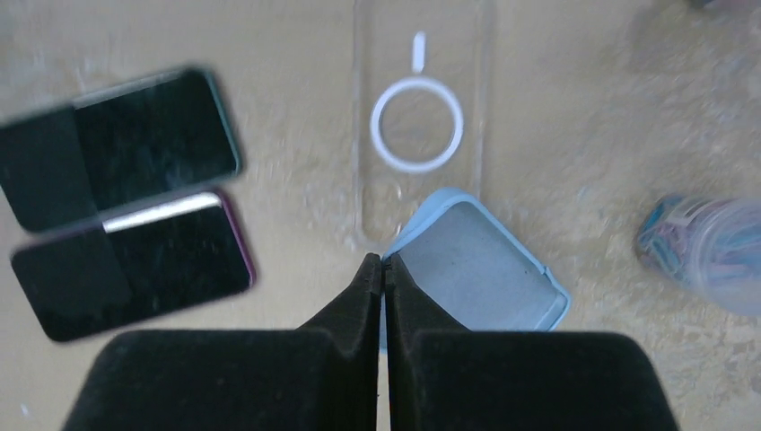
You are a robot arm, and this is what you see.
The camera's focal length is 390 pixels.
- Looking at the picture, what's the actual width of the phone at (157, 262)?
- 68 millimetres
